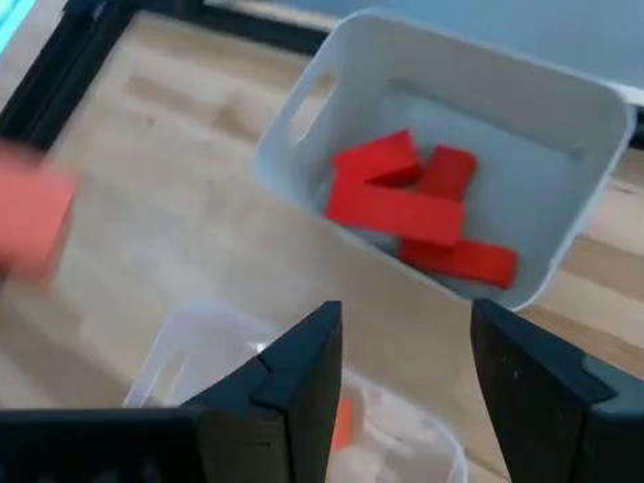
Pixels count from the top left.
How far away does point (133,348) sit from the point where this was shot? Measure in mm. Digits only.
393
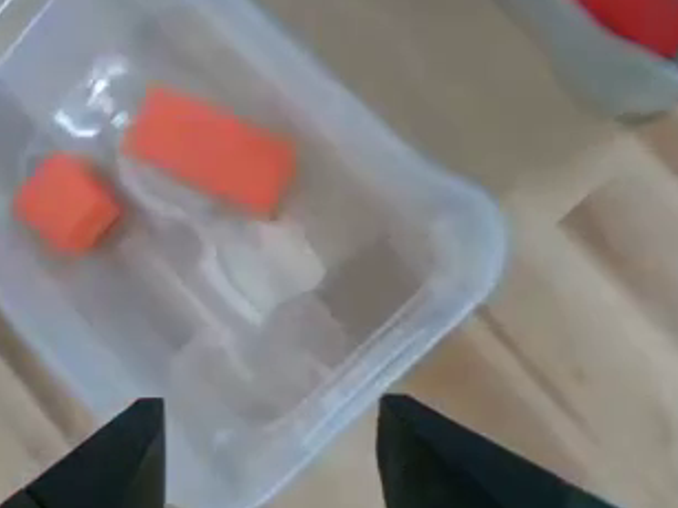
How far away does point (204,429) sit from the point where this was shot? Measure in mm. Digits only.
315
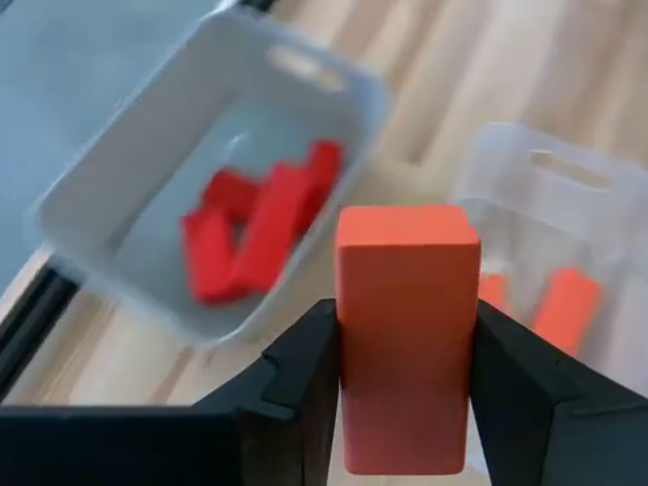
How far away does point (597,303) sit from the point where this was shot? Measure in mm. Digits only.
304
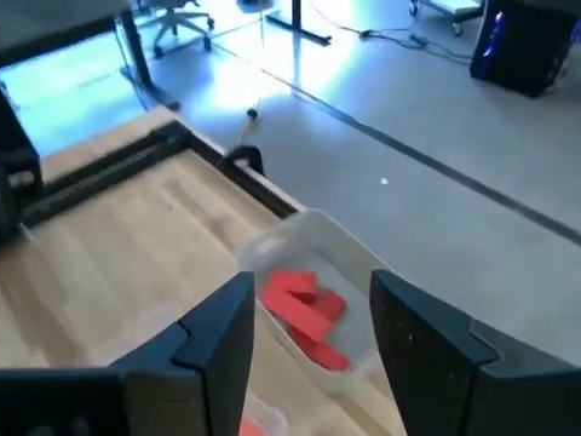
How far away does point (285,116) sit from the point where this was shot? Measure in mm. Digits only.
2386
